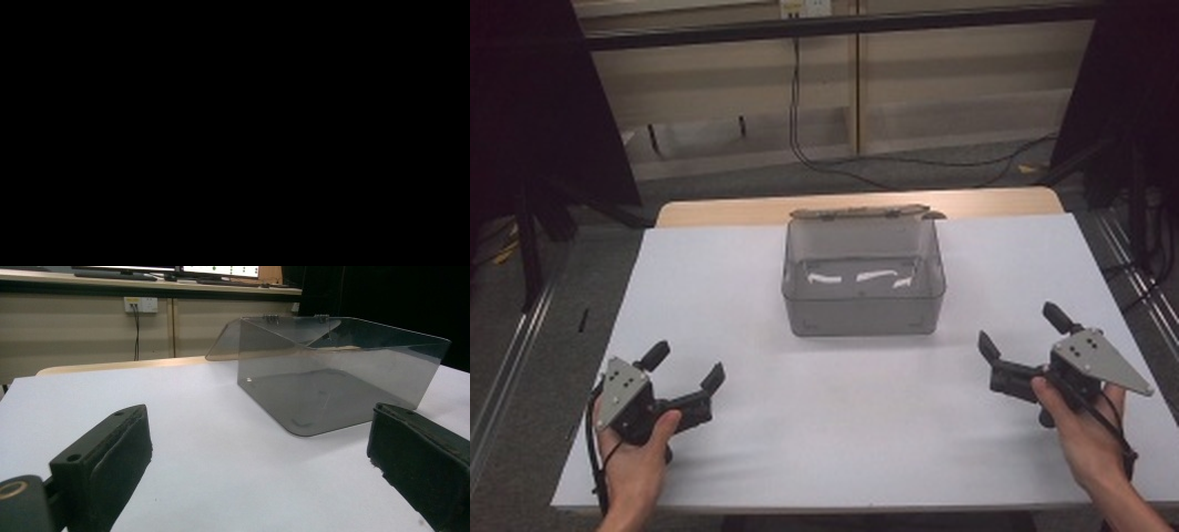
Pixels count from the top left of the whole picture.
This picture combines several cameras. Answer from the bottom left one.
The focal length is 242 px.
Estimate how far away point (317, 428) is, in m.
0.266
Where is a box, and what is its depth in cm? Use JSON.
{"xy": [333, 383], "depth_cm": 24.2}
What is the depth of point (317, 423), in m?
0.262
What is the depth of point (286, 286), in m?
1.974
